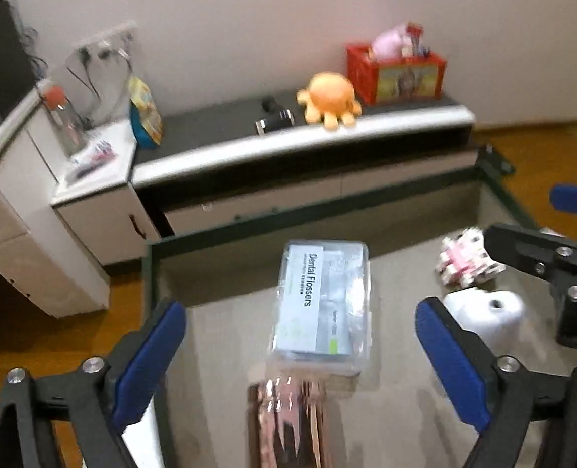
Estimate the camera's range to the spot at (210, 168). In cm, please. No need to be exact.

85

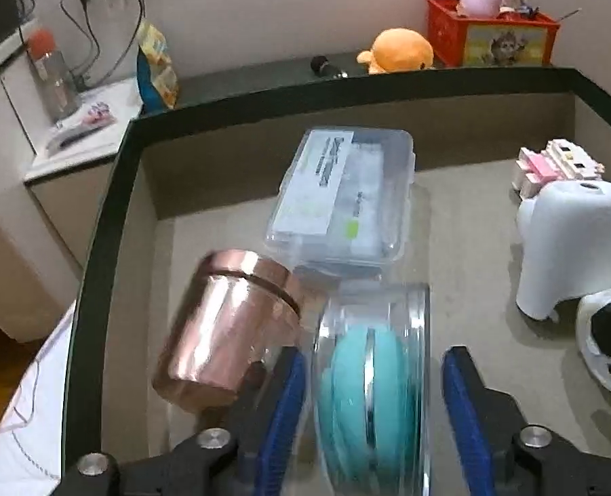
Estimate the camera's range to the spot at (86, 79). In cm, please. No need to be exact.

103

